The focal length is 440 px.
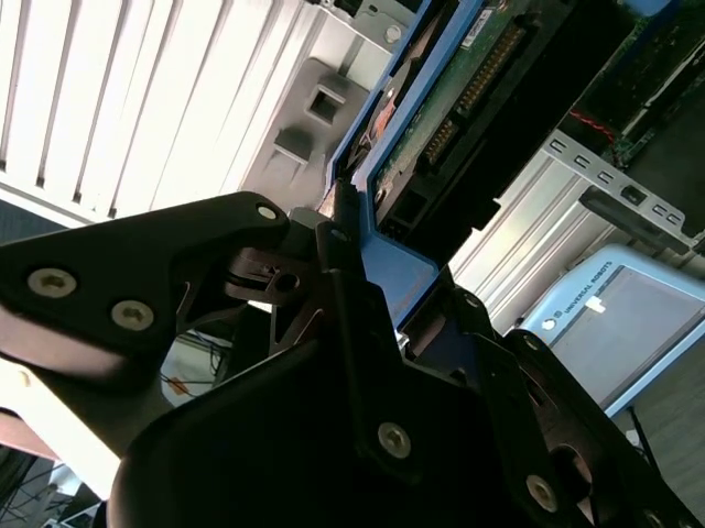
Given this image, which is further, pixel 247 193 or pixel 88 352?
pixel 247 193

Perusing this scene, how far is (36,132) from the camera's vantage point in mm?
451

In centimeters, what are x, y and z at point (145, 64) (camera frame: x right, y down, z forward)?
(-19.8, -19.0, 41.7)

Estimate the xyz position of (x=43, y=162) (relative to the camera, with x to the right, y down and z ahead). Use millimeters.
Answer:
(-335, -108, 469)

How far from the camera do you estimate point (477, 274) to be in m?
0.544

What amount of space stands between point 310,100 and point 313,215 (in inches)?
11.66

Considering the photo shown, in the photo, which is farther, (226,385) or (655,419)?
(655,419)

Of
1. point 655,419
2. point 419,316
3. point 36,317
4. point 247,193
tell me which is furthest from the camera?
point 655,419

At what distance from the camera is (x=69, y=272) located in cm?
7.0

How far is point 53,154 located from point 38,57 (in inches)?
3.82

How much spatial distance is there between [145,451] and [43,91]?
0.506 meters

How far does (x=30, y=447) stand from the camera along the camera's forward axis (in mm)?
78

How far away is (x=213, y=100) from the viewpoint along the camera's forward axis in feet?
1.427

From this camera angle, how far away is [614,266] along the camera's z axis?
0.494 meters

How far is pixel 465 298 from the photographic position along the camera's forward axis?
0.128m

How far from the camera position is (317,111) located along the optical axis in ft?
1.325

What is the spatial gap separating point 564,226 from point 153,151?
1.539 ft

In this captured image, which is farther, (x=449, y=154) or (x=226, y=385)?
(x=449, y=154)

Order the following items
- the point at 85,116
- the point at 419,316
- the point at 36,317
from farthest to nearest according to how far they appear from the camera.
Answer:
the point at 85,116
the point at 419,316
the point at 36,317

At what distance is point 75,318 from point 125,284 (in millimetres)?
10

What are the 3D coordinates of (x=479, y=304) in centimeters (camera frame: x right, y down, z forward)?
(3.8, 1.3, 12.9)

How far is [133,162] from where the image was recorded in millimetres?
468

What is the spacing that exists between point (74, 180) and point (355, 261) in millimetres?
490
